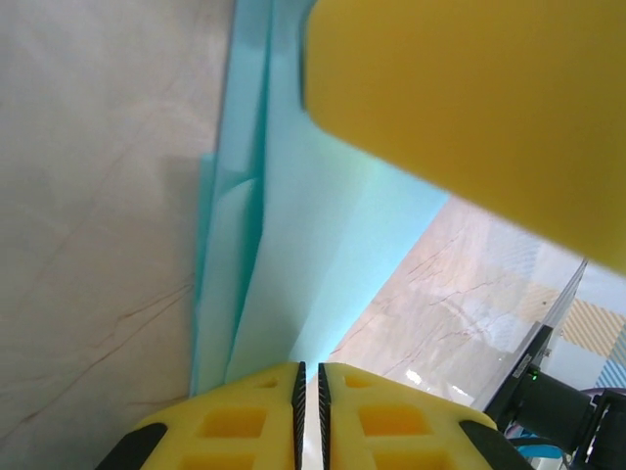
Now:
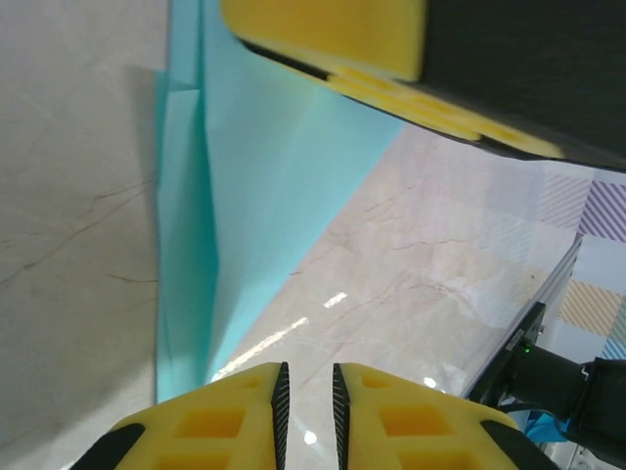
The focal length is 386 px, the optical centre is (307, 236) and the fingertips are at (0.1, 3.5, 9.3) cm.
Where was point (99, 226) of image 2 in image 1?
[121, 351]
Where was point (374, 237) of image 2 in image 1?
[413, 297]
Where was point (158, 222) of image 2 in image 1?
[195, 330]
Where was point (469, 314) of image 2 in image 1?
[486, 351]
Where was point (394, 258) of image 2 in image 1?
[430, 313]
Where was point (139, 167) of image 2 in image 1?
[175, 272]
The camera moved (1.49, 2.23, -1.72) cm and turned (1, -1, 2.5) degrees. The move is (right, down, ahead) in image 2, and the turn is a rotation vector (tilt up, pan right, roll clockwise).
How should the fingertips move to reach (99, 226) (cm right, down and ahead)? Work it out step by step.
Match in image 1: (121, 351)
Lens distortion: small
Corrected for the turn = (121, 351) rotated by (-1, 1, -2.5) degrees = (134, 365)
Disparity in y = 365 − 226 = 139 px
Pixels from centre = 365 − 236 = 129 px
Depth = (focal length × move down − pixels from centre × move ahead) / disparity = (386 × 2.23 − 129 × (-1.72)) / 139 = (860.78 − (-221.88)) / 139 = 1082.66 / 139 = 7.8 cm
Right of the camera = (x − centre x) × depth / focal length = (99 − 307) × 7.8 / 386 = -4.2 cm
Down from the camera = (y − centre y) × depth / focal length = (226 − 236) × 7.8 / 386 = -0.2 cm
From the fingertips = (right, down, depth) − fingertips = (-4.2, -0.2, 7.8) − (0.1, 3.5, 9.3) = (-4.3, -3.7, -1.5) cm
Between the fingers? no
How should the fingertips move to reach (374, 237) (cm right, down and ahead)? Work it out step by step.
Match in image 1: (413, 297)
Lens distortion: small
Corrected for the turn = (413, 297) rotated by (-1, 1, -2.5) degrees = (423, 299)
Disparity in y = 299 − 237 = 62 px
Pixels from centre = 299 − 236 = 63 px
Depth = (focal length × move down − pixels from centre × move ahead) / disparity = (386 × 2.23 − 63 × (-1.72)) / 62 = (860.78 − (-108.36)) / 62 = 969.14 / 62 = 15.6 cm
Right of the camera = (x − centre x) × depth / focal length = (374 − 307) × 15.6 / 386 = 2.7 cm
Down from the camera = (y − centre y) × depth / focal length = (237 − 236) × 15.6 / 386 = 0.0 cm
From the fingertips = (right, down, depth) − fingertips = (2.7, 0.0, 15.6) − (0.1, 3.5, 9.3) = (2.6, -3.5, 6.3) cm
Between the fingers? no
